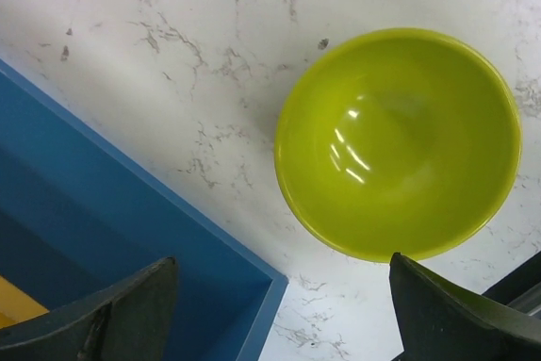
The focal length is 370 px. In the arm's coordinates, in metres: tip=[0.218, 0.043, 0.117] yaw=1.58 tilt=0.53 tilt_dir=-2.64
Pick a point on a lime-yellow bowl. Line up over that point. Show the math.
Lime-yellow bowl: pixel (398, 135)
Spot straight below the gripper: (311, 211)
Offset right in the image ≈ 0.040 m
Offset up in the image ≈ 0.035 m
Image right, in the arm's axes = (cos(yaw), sin(yaw)) = (cos(1.58), sin(1.58)) = (-0.009, 1.000)
Image up, in the arm's axes = (-sin(yaw), cos(yaw)) = (-1.000, -0.009)
Move = offset right × image right + offset up × image up = 0.040 × (-0.009, 1.000) + 0.035 × (-1.000, -0.009) = (-0.035, 0.040) m
Goal = tip + move = (0.218, 0.043) + (-0.035, 0.040) = (0.183, 0.083) m
Distance to move = √((-0.035)² + 0.040²) = 0.053 m
Already lined up (within 0.02 m)? 0.053 ≥ 0.02, so no
